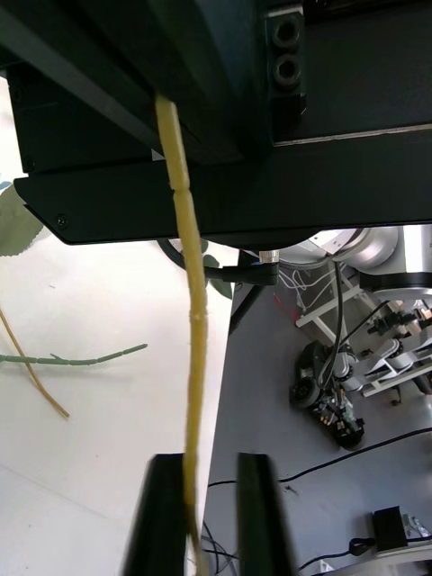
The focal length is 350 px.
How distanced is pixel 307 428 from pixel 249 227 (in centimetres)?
229.4

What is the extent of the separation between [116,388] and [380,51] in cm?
40.9

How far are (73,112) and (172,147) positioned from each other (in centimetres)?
5.0

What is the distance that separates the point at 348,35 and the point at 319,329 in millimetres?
3164

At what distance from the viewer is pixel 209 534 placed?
4.196 ft

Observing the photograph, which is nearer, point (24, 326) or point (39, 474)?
point (39, 474)

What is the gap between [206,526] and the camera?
1290 mm

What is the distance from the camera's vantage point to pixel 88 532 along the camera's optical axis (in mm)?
311

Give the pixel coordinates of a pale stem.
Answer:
[197,343]

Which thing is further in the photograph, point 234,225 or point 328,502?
point 328,502

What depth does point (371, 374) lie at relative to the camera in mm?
2210

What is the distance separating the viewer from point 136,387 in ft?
1.432

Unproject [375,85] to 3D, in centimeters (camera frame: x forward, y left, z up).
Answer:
(7.3, -3.4, 4.3)

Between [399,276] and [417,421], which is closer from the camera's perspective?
[399,276]

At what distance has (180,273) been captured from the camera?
2.122 ft

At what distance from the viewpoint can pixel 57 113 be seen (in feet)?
0.303

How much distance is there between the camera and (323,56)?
0.244 ft

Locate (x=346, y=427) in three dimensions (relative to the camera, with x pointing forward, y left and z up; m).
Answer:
(2.222, -0.842, -0.881)
